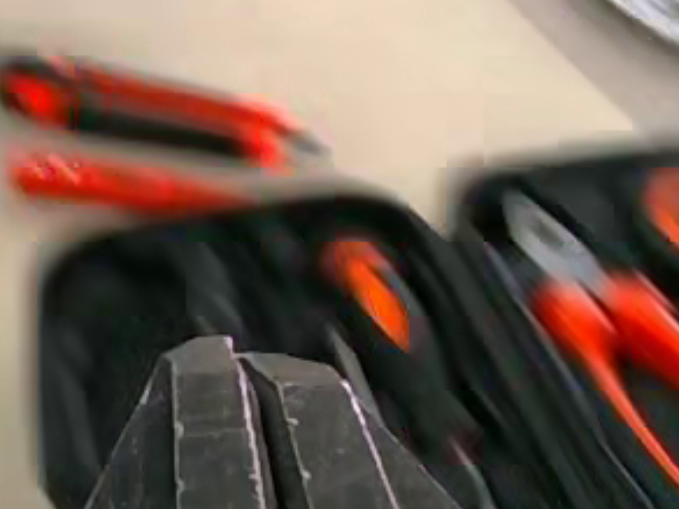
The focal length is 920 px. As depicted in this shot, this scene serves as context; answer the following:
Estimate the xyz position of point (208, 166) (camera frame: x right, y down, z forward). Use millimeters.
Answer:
(-53, -36, 379)

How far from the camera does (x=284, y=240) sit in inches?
12.51

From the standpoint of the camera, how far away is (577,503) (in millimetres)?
252

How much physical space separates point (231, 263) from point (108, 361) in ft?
0.182

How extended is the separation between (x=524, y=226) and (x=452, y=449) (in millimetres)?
102

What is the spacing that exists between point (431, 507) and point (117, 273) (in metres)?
0.248

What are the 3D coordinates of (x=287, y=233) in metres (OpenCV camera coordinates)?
(-0.018, -0.007, 0.320)

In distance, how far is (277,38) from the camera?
0.442 m

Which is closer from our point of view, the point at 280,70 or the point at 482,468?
the point at 482,468

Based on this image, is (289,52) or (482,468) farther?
(289,52)

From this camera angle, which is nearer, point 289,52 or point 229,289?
point 229,289

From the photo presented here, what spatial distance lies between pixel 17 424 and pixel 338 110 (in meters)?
0.194

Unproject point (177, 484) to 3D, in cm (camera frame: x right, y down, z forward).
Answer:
(-1.2, 1.8, 6.9)

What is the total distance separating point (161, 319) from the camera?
29.5cm

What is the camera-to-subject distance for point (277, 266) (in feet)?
1.020

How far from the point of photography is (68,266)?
1.010ft

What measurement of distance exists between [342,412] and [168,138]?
12.33 inches

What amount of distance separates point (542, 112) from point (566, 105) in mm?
12

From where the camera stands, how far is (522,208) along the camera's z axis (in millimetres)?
344

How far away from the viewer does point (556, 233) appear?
337 millimetres

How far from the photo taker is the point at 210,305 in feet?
0.970
